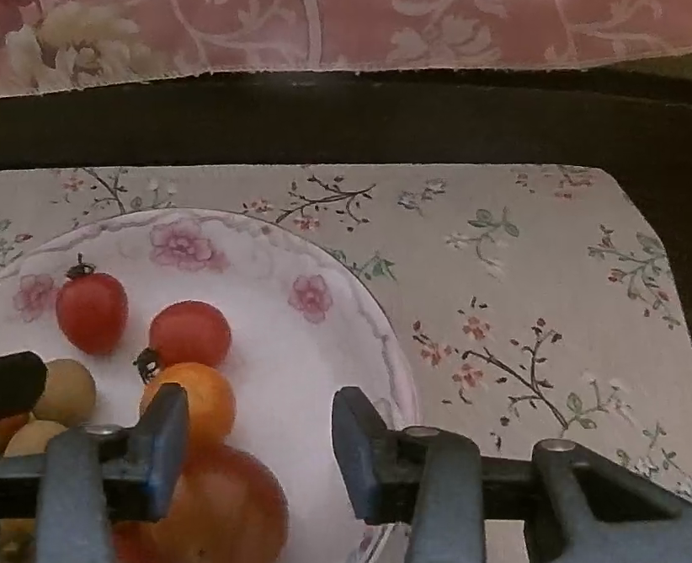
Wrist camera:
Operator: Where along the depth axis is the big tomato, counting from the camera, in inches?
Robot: 6.2in.
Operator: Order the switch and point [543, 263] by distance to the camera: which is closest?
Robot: Not in this picture.
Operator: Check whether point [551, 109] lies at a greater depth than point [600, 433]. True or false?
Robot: True.
